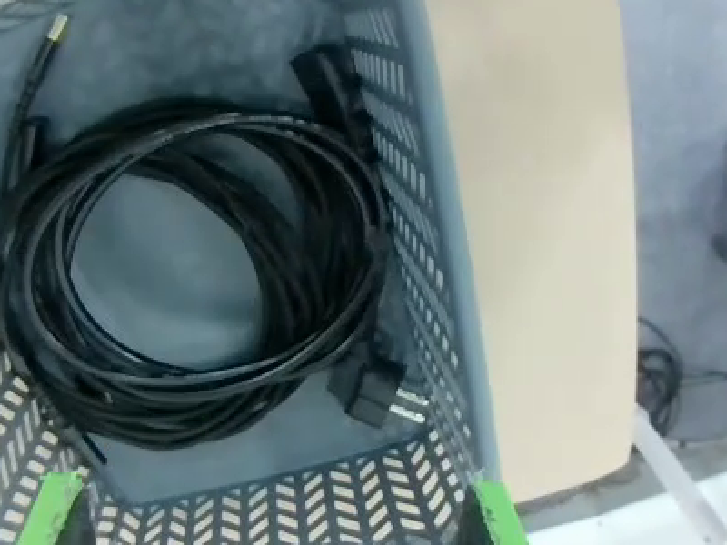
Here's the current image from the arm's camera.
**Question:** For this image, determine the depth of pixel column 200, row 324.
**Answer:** 13.2 inches

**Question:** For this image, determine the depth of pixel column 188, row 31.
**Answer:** 10.9 inches

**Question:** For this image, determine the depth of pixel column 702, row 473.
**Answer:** 61.1 inches

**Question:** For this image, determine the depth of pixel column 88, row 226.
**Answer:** 12.1 inches

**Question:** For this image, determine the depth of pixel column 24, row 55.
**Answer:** 10.6 inches

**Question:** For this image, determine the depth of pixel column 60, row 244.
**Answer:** 11.2 inches

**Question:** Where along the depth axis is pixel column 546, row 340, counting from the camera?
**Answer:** 14.5 inches

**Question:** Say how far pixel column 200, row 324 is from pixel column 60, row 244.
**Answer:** 3.4 inches

